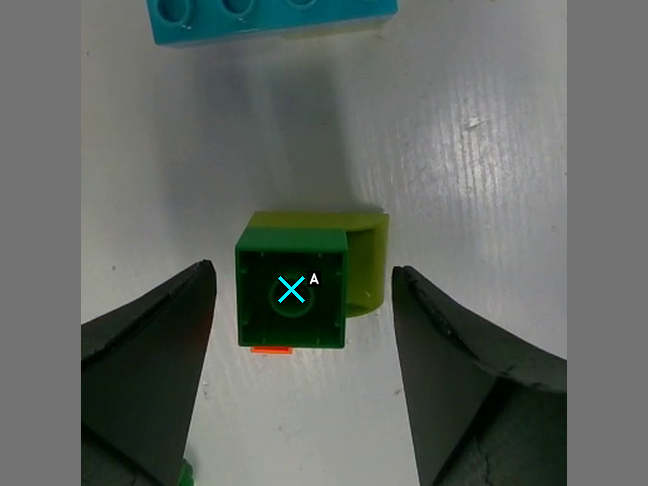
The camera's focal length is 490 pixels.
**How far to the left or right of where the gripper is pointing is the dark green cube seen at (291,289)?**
0.3 cm to the left

